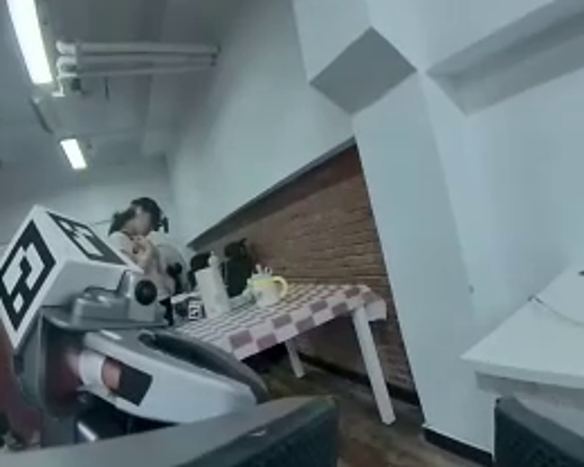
[request] how far between the surface at 380,144 and the surface at 165,63
a) 2.8m
b) 4.0m
[reply] a
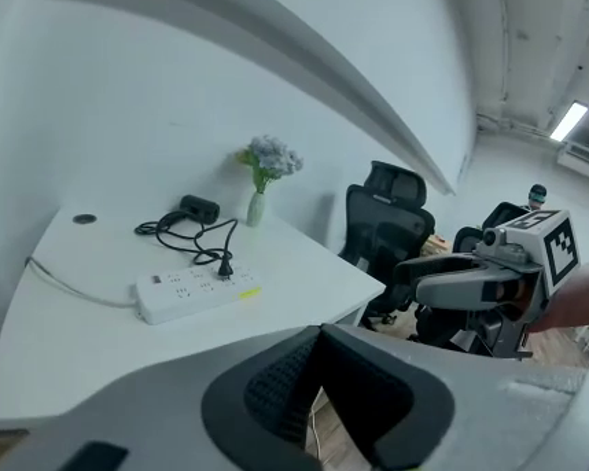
[request] how far between the surface at 485,191 and the surface at 394,139
a) 7.2m
b) 3.8m
c) 25.4m
d) 13.5m
[reply] b
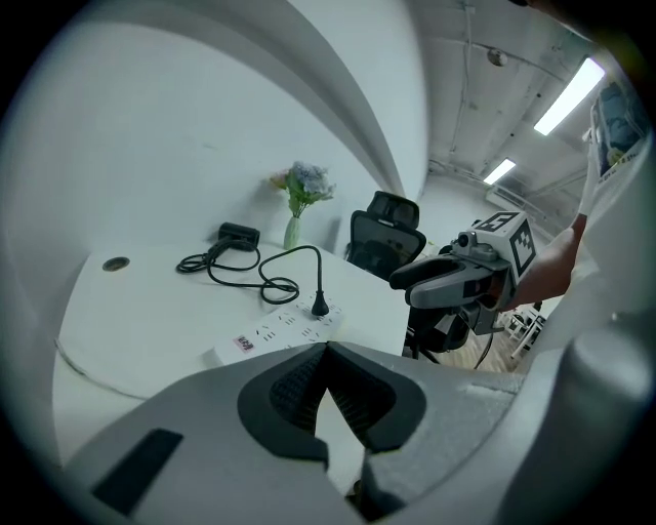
[request] how far between the surface at 305,233 and the surface at 342,304
a) 0.6m
b) 0.4m
[reply] a
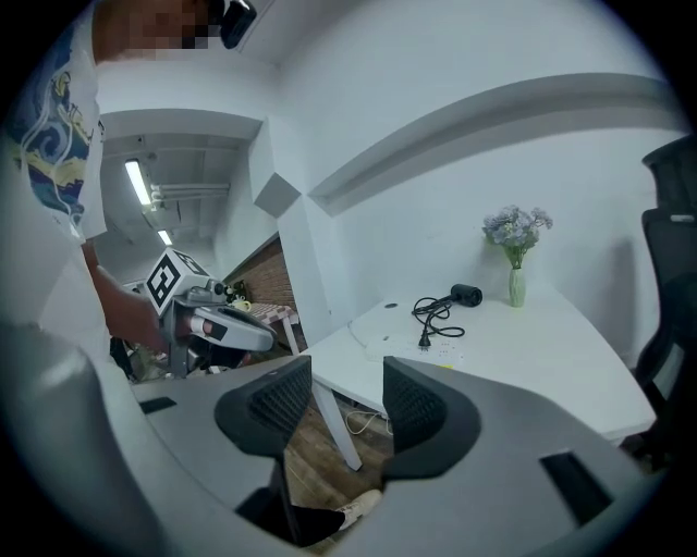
[request] how far between the surface at 225,225 and the surface at 263,196
a) 2.8m
b) 5.4m
[reply] a
